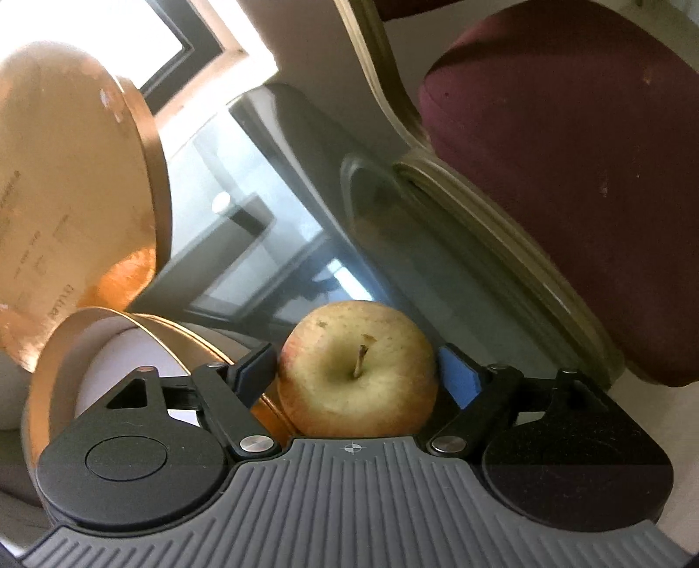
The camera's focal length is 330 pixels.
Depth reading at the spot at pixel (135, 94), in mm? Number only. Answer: 185
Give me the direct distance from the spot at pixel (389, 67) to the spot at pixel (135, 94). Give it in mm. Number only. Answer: 217
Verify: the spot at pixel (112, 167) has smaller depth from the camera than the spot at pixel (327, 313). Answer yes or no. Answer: no
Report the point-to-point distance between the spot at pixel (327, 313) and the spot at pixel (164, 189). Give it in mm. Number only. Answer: 194
